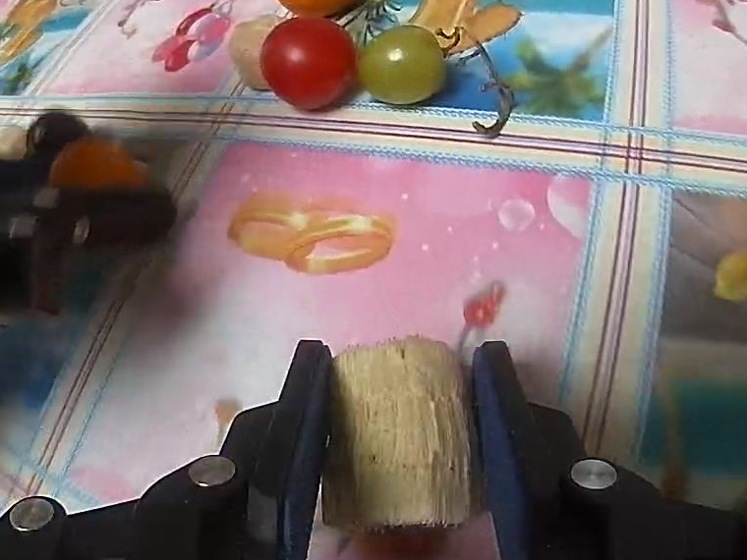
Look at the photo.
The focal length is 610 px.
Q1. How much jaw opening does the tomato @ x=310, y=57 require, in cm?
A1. The tomato @ x=310, y=57 is approximately 3.1 cm in width.

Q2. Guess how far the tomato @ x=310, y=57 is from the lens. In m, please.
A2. The tomato @ x=310, y=57 has a depth from the camera of 0.185 m.

